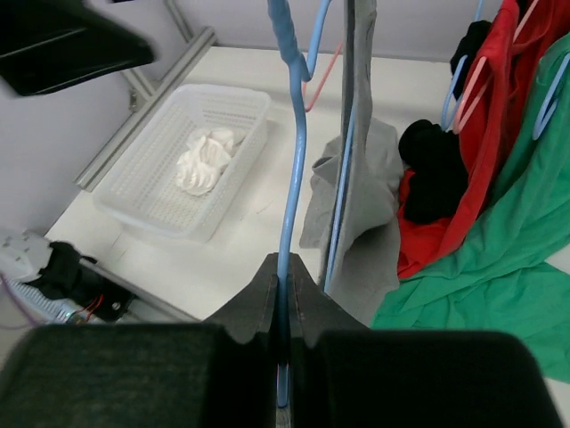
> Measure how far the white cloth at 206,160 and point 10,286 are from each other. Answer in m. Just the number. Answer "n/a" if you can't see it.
0.521
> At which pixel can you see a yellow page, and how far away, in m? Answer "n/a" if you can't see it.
n/a
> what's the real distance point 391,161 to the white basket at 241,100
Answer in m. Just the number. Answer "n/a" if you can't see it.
0.343
